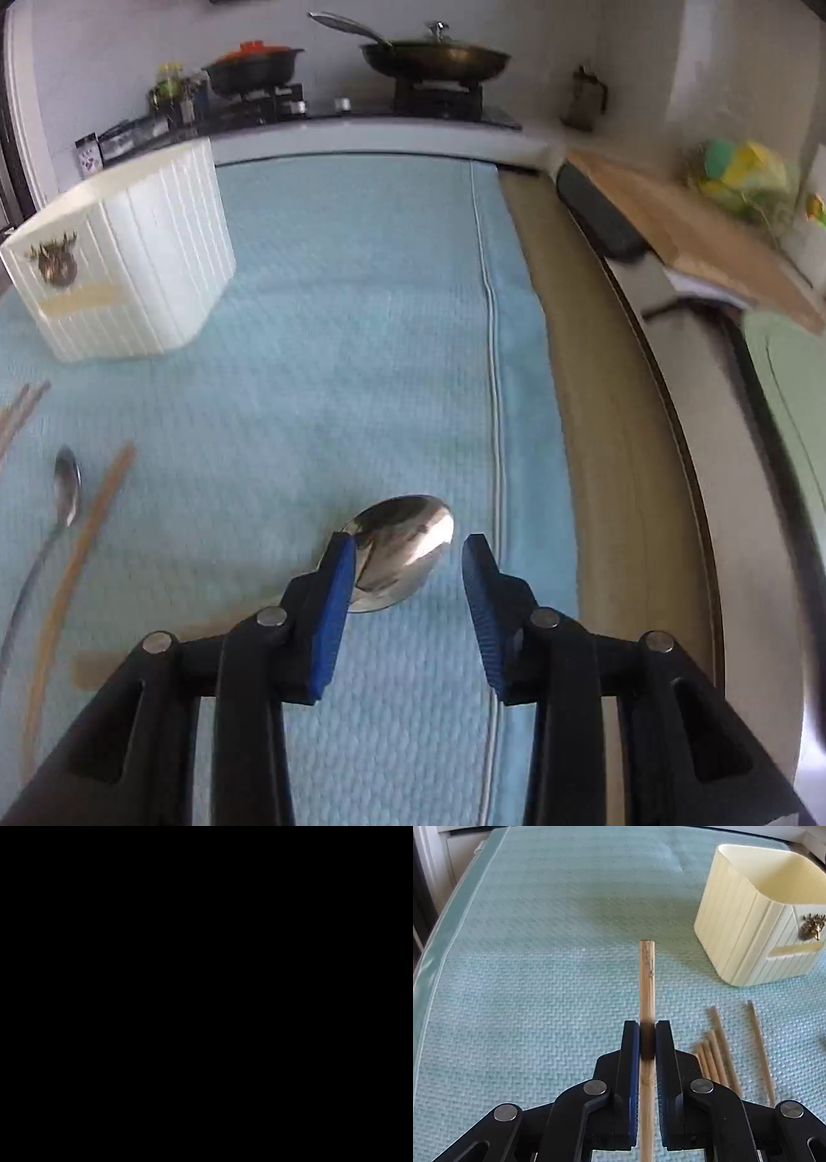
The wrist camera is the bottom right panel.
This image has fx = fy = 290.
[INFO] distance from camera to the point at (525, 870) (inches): 17.8
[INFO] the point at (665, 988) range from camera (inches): 12.7
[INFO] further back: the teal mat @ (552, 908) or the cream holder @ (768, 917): teal mat
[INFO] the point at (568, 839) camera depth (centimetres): 53.4
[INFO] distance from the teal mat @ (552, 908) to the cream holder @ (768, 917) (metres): 0.289
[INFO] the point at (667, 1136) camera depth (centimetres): 6.9
